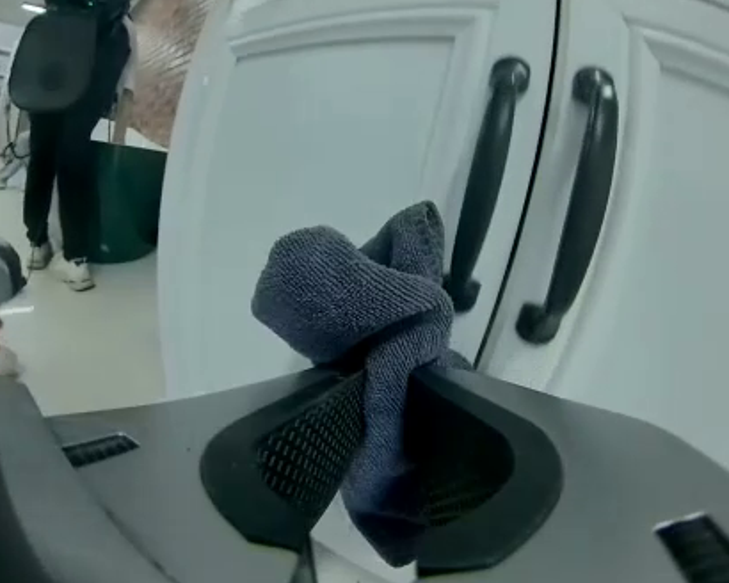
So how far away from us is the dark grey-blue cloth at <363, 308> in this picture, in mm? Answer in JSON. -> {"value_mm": 88}
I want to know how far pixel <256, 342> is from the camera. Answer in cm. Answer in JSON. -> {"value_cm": 22.3}
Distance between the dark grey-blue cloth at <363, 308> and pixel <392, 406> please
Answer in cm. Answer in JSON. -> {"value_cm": 4.0}
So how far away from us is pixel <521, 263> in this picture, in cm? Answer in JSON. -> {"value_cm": 10.8}
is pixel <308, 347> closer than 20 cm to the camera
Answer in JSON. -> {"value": true}
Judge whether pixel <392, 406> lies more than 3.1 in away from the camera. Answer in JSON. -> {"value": true}
